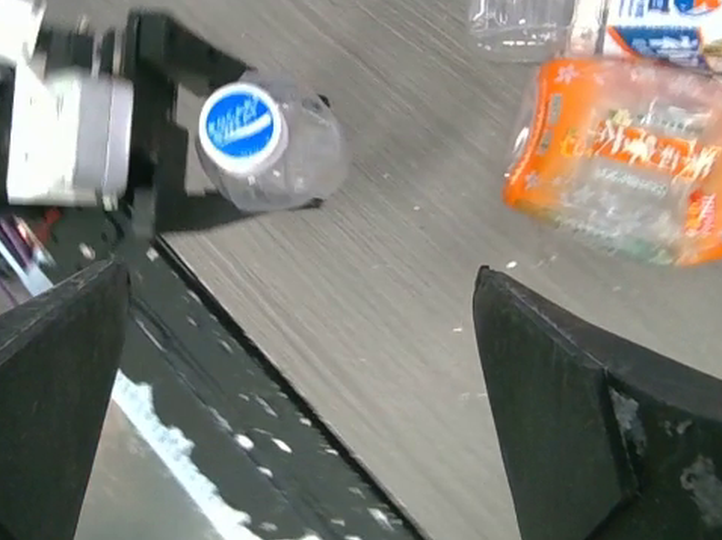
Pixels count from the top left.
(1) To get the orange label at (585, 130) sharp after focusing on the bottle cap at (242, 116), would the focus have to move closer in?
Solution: no
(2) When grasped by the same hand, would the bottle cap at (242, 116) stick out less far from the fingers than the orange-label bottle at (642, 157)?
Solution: yes
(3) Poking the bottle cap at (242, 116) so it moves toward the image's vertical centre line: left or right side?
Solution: left
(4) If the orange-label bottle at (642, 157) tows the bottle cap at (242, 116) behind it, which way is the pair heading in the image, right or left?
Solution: right
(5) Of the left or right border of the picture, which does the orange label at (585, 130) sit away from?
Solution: left
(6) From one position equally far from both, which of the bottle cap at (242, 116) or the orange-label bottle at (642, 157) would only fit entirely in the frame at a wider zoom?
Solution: the orange-label bottle
